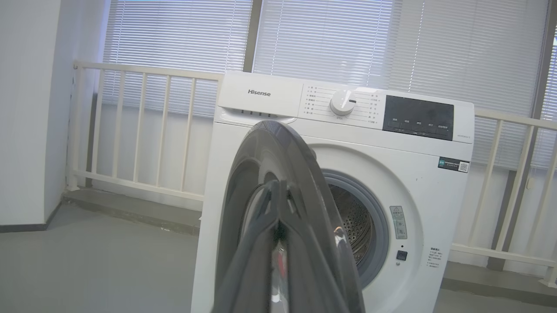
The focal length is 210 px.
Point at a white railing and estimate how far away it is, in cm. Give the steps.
Position in the image: (76, 173)
Opposite edges: (138, 188), (148, 67)
Span in pixels = sqrt((148 - 138)**2 + (188 - 67)**2) = 121 px
Real span ~ 72.4 cm
Distance = focal length * real span / span in pixels = 210 * 72.4 / 121 = 125.7 cm
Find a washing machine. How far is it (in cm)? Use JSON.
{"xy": [389, 138], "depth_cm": 43.2}
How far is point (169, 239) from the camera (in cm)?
109.6
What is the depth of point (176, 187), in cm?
127.7
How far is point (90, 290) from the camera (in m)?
0.708
